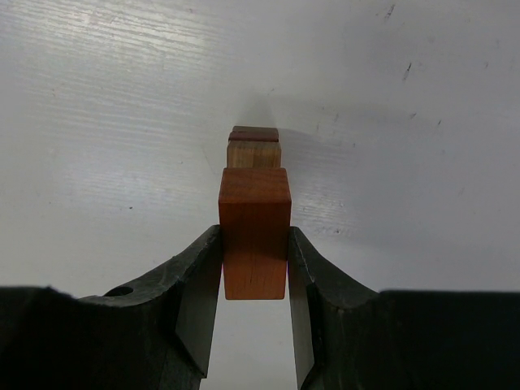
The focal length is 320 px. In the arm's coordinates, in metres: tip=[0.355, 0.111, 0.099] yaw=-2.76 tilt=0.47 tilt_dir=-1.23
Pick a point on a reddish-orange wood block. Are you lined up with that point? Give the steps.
Reddish-orange wood block: pixel (254, 213)
Where the gripper would land: (254, 233)
Error right in the picture ≈ 0.001 m
Error up in the picture ≈ 0.016 m
Picture right, in the arm's axes = (cos(yaw), sin(yaw)) = (cos(-2.76), sin(-2.76)) = (-0.928, -0.372)
Picture up, in the arm's axes = (-sin(yaw), cos(yaw)) = (0.372, -0.928)
Move = error right * picture right + error up * picture up = 0.001 * (-0.928, -0.372) + 0.016 * (0.372, -0.928) = (0.005, -0.015) m
Target = tip + move = (0.355, 0.111) + (0.005, -0.015) = (0.360, 0.096) m
Distance to move = sqrt(0.005^2 + (-0.015)^2) = 0.016 m
Lined up (within 0.02 m)? 0.016 < 0.02, so yes
